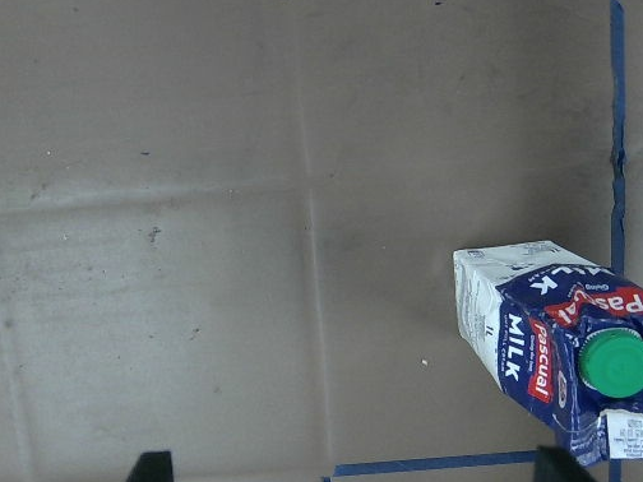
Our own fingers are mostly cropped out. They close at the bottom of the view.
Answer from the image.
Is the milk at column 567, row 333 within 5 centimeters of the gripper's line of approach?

no

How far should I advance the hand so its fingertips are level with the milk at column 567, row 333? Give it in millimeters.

119 millimeters forward.

